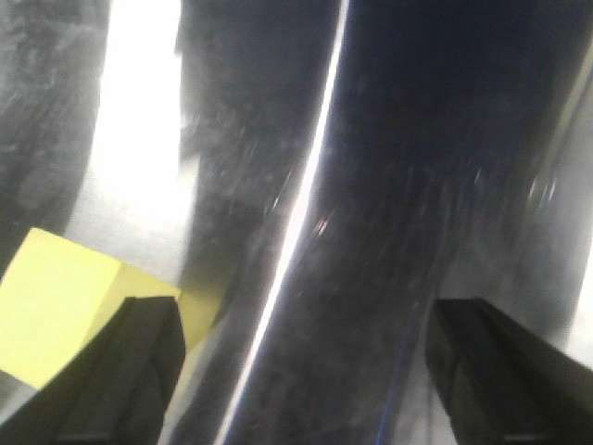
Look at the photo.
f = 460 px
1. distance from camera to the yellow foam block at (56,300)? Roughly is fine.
Around 17 cm
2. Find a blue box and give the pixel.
No blue box visible
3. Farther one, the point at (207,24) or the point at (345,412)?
The point at (207,24)
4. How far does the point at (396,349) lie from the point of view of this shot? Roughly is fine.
Around 23 cm
